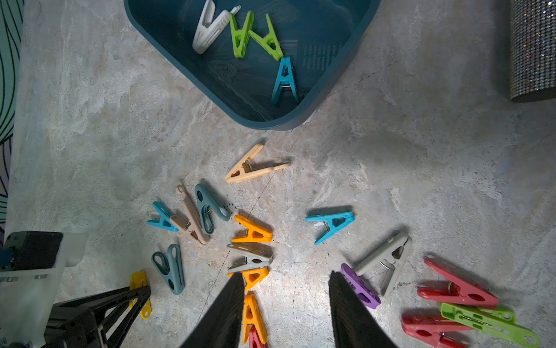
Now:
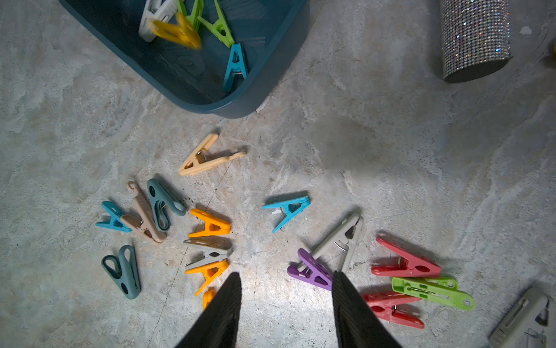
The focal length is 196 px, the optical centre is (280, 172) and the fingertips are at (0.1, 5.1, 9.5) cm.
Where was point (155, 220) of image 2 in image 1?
[202, 223]
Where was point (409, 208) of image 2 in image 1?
[462, 232]
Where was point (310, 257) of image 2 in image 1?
[353, 273]
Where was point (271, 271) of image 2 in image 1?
[311, 282]
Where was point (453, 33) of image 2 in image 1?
[527, 52]
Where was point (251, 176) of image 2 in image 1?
[294, 187]
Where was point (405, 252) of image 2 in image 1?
[455, 277]
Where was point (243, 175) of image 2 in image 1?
[287, 185]
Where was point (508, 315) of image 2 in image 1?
out of view
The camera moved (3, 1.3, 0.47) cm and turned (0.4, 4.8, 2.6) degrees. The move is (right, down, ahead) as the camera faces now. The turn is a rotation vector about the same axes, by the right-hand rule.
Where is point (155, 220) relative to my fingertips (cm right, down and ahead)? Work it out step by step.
Match in image 1: (202, 223)
Lens distortion: small
Corrected for the turn = (202, 223) rotated by (-0.4, -4.8, -2.6) degrees = (185, 230)
Parallax in x = 185 - 155 = 30 px
Pixels from centre = 185 - 280 = -95 px
Depth = (focal length × move right - pixels from centre × move ahead) / parallax = (196 × 3 - (-95) × 0.47) / 30 = (588 - (-44.65)) / 30 = 632.65 / 30 = 21.1 cm
Right of the camera ≈ -13.5 cm
Down from the camera ≈ 4.9 cm
Offset = (right, down, depth) - fingertips = (-13.5, 4.9, 21.1) - (0.1, 5.1, 9.5) = (-13.6, -0.2, 11.6) cm
If I closed now, would that point be between the fingertips? no
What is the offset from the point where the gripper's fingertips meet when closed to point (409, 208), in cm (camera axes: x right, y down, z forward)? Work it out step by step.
Match in image 1: (462, 232)
Lens distortion: small
Corrected for the turn = (462, 232) rotated by (-0.4, -4.8, -2.6) degrees = (436, 222)
Parallax in x = 436 - 409 = 27 px
Pixels from centre = 436 - 280 = 156 px
Depth = (focal length × move right - pixels from centre × move ahead) / parallax = (196 × 3 - 156 × 0.47) / 27 = (588 - 73.32) / 27 = 514.68 / 27 = 19.1 cm
Right of the camera ≈ 12.6 cm
Down from the camera ≈ 3.3 cm
Offset = (right, down, depth) - fingertips = (12.6, 3.3, 19.1) - (0.1, 5.1, 9.5) = (12.5, -1.8, 9.6) cm
If I closed now, would that point be between the fingertips? no
